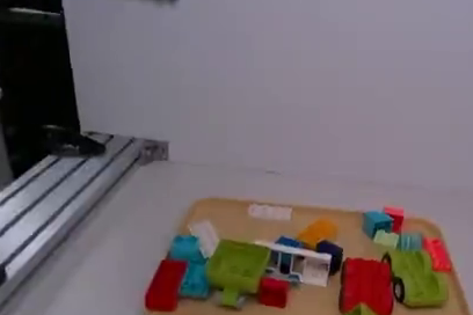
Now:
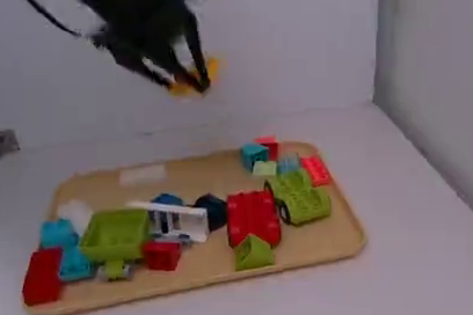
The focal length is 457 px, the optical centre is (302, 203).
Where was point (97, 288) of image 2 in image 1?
[211, 311]
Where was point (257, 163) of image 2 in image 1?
[379, 232]
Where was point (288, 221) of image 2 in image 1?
[400, 300]
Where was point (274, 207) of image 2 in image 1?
[389, 282]
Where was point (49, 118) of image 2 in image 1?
[200, 139]
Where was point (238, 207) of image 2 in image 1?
[354, 272]
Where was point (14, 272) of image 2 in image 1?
[141, 273]
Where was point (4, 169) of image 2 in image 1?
[151, 174]
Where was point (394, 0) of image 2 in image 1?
out of view
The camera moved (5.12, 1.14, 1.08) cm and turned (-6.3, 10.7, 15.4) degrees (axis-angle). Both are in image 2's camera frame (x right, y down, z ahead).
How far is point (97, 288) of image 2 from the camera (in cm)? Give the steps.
Match in image 1: (211, 311)
Lens distortion: small
Without the rotation = (211, 311) rotated by (6.3, -10.7, -15.4) degrees = (149, 296)
Disparity in x = 149 - 97 = 52 px
Pixels from centre = 149 - 302 = -153 px
Depth = (focal length * move right - pixels from centre * move ahead) / disparity = (457 * 5.12 - (-153) * 1.08) / 52 = (2339.84 - (-165.24)) / 52 = 2505.08 / 52 = 48.2 cm
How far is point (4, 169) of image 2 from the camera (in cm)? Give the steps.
Match in image 1: (151, 174)
Lens distortion: too large to triangulate
Estimated depth ~ 70.3 cm
